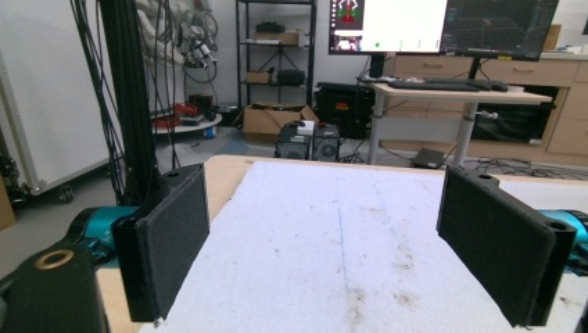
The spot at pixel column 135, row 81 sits 1.10 meters from the camera.
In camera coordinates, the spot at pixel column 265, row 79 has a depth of 3.04 meters.
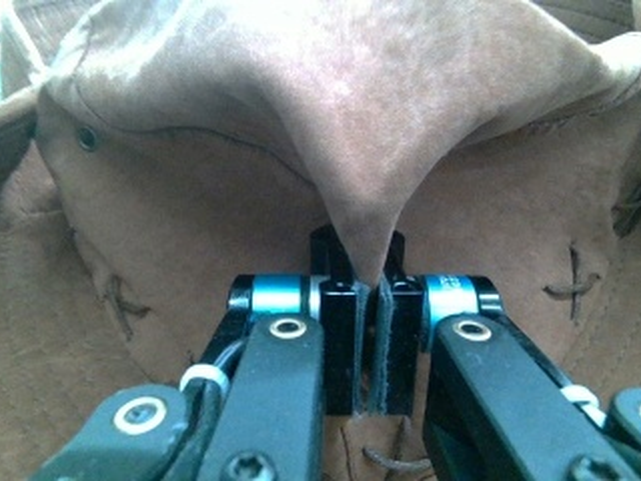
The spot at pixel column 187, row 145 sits 0.14 meters from the camera.
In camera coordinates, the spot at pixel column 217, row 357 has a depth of 0.07 meters.
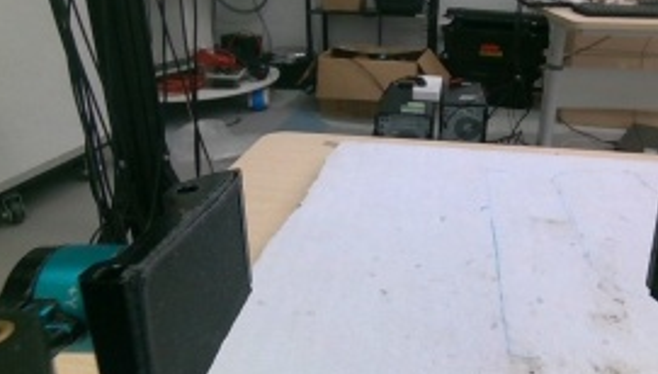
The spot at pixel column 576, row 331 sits 0.24 meters from the camera.
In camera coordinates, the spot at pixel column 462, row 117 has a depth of 1.71 meters.
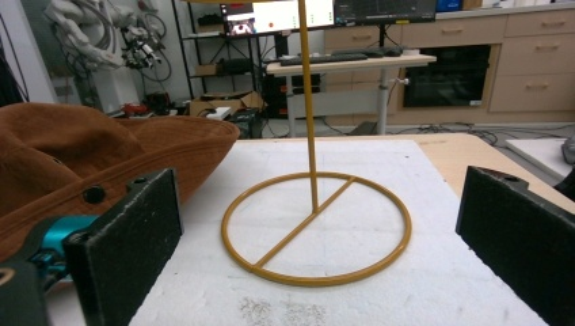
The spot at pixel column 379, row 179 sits 0.33 meters from the camera.
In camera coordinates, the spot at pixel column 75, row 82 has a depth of 2.71 meters.
